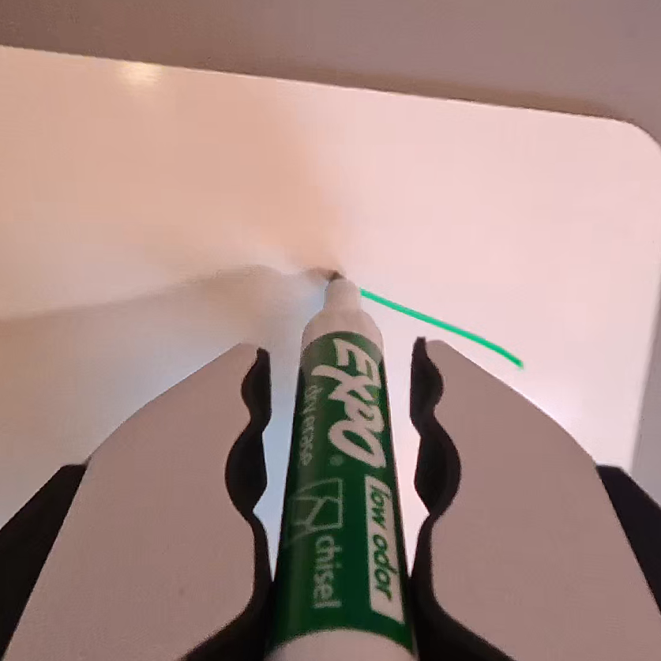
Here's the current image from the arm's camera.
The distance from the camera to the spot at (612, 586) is seven centimetres.
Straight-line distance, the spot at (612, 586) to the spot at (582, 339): eleven centimetres.
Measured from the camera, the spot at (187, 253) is fifteen centimetres away.
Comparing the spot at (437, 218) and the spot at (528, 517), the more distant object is the spot at (437, 218).
